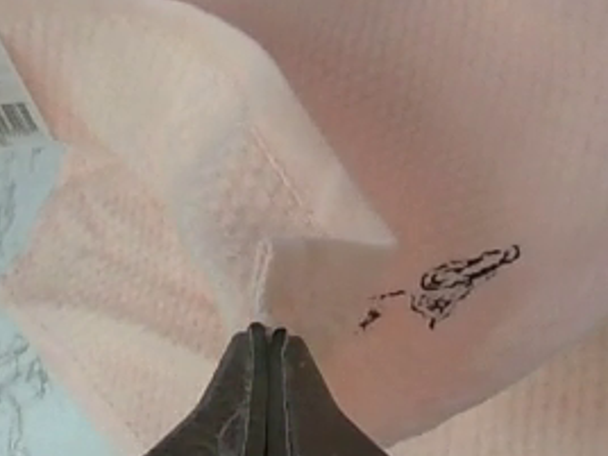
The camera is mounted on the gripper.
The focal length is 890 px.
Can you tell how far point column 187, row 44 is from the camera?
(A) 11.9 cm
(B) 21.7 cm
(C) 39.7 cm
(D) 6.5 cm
B
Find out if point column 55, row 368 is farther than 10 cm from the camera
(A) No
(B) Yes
B
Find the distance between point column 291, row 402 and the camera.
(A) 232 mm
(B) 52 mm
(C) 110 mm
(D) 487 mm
C
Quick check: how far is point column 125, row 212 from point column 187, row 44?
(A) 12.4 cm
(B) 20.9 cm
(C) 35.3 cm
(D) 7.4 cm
A
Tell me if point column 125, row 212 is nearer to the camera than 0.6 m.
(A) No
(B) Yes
B
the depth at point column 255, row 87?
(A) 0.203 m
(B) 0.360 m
A
